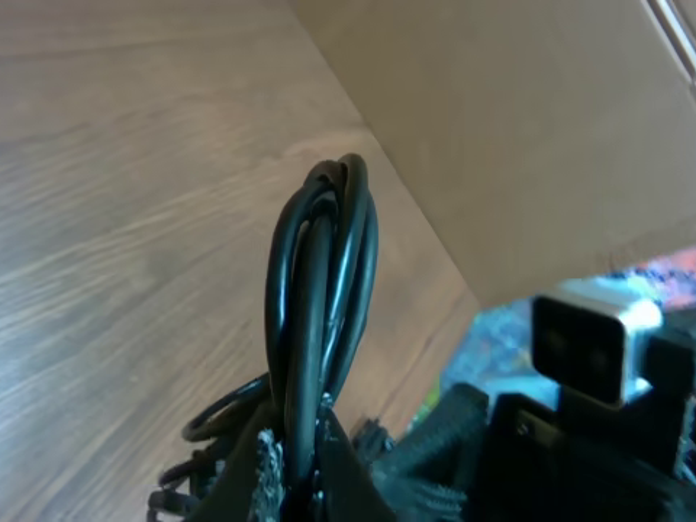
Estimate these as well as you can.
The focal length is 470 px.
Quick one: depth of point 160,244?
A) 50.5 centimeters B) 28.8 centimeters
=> A)
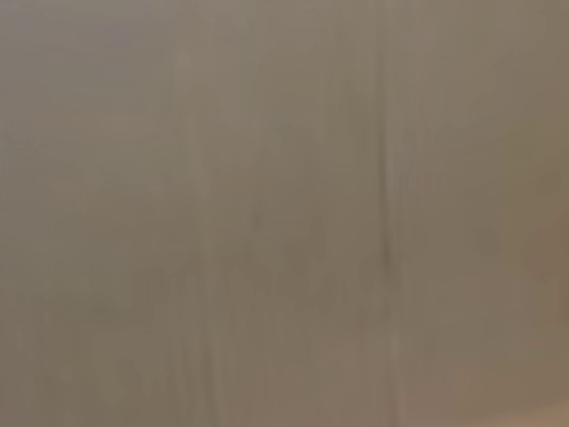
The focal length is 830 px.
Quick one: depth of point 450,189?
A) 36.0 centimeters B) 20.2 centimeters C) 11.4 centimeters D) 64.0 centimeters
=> D)
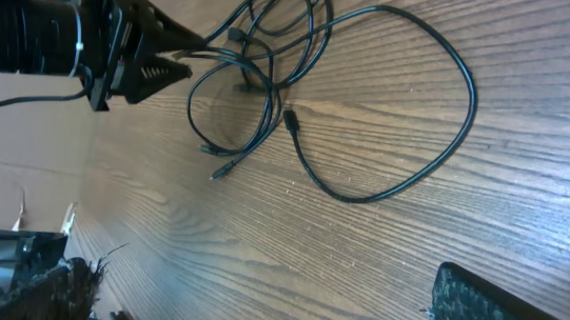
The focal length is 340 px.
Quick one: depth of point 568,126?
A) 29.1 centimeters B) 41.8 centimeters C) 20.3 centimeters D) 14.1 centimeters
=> C)
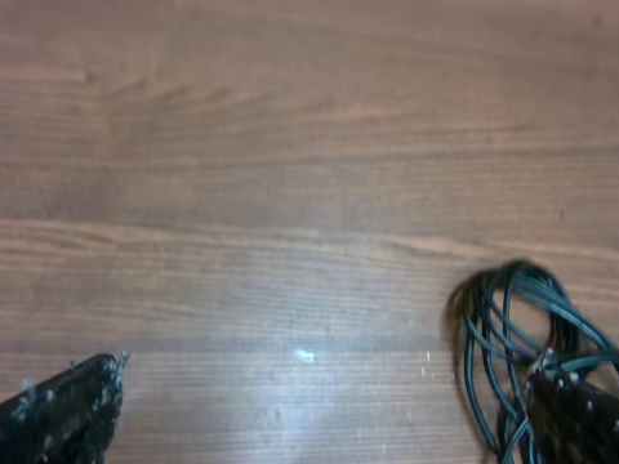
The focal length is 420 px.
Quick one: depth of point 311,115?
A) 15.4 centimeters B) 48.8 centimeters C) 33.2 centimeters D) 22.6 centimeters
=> C)
